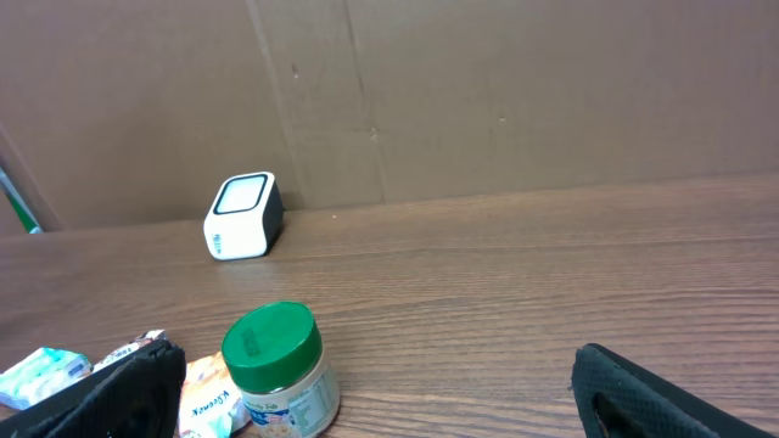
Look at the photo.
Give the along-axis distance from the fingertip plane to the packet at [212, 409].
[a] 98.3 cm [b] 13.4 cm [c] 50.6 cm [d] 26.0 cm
[b]
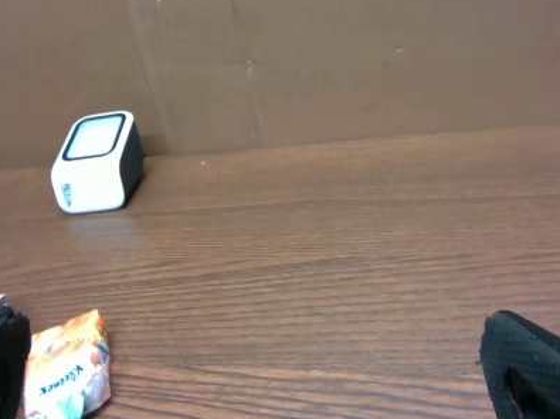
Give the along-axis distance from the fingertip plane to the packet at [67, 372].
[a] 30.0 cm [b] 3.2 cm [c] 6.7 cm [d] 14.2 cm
[d]
